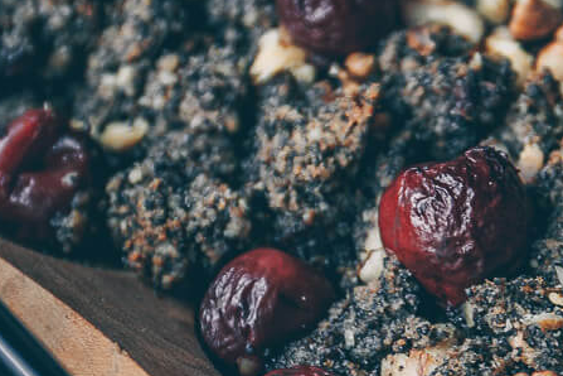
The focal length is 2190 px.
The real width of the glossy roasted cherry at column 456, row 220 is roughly 2.0 centimeters.
